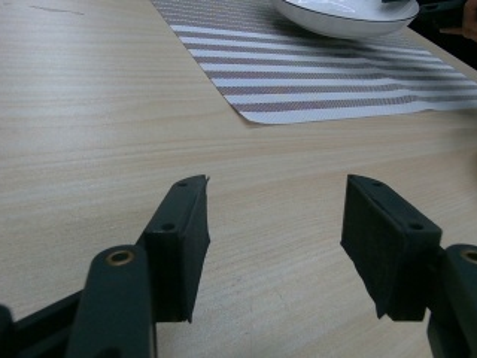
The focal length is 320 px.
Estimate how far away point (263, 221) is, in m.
0.166
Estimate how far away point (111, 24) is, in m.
0.262
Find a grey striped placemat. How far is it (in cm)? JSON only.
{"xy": [292, 76], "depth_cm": 29.8}
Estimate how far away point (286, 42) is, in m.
0.354
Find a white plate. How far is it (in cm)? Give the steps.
Pixel: (343, 18)
Opposite edges: (288, 19), (413, 19)
Size in pixels = 413 - 288 = 125 px
True size ~ 13.9 cm
Depth = focal length * true size / size in pixels = 320 * 13.9 / 125 = 35.6 cm
